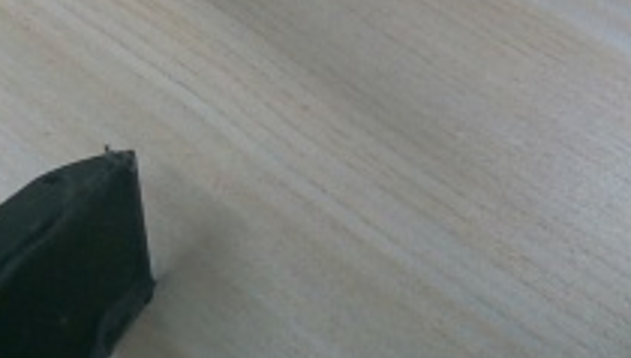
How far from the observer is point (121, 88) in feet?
0.39

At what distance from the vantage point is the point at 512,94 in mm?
108

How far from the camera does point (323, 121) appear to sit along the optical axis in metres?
0.11

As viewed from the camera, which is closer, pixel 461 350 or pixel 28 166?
pixel 461 350

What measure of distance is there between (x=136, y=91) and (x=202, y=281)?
1.44 inches

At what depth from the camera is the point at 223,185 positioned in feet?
0.36

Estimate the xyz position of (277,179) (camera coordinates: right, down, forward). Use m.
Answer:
(-0.006, 0.000, 0.108)

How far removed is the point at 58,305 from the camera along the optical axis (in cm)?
7.1

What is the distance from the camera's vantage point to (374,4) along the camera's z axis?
11.9 centimetres

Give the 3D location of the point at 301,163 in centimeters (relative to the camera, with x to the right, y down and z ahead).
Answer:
(-0.2, -0.3, 10.9)

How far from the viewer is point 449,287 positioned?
0.10 meters

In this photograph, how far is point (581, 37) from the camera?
0.11 meters

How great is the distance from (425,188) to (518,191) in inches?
0.59

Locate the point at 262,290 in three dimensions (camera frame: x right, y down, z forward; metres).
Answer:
(-0.007, 0.017, 0.102)

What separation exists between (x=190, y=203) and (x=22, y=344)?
0.146 feet

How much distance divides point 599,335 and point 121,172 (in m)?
0.07

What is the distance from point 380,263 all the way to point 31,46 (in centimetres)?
7.5

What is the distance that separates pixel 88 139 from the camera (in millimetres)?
115
